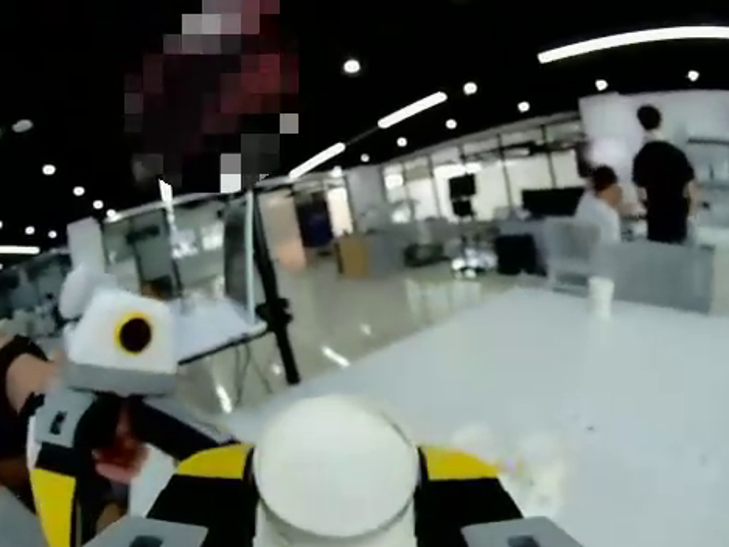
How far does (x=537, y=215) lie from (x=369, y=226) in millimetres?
2659

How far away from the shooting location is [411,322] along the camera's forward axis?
3.216 metres

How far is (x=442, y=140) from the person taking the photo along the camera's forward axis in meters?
5.199

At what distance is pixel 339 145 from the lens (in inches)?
206.98

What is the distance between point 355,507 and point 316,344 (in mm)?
3121

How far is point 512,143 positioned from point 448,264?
7.488 feet

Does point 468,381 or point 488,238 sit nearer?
point 468,381

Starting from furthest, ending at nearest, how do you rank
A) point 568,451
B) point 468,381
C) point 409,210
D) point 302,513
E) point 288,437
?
1. point 409,210
2. point 468,381
3. point 568,451
4. point 288,437
5. point 302,513

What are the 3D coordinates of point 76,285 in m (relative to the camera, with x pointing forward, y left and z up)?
(0.151, 0.181, -0.003)

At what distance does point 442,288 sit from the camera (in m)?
4.177

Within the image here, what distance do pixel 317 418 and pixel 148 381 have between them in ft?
0.457

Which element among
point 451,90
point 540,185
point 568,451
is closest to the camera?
point 568,451

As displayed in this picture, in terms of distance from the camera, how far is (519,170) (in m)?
4.644

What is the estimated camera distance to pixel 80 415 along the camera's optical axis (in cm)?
11.4

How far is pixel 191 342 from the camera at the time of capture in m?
0.539

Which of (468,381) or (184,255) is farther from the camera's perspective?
(184,255)

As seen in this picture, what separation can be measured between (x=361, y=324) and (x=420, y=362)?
2.820 m

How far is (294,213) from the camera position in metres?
5.295

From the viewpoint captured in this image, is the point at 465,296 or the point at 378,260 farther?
the point at 378,260

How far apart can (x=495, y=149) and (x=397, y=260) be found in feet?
8.122

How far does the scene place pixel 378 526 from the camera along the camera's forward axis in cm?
7.5

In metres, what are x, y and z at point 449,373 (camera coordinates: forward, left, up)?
(0.598, -0.167, -0.188)

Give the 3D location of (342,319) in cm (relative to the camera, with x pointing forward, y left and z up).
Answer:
(364.2, 23.9, -50.9)
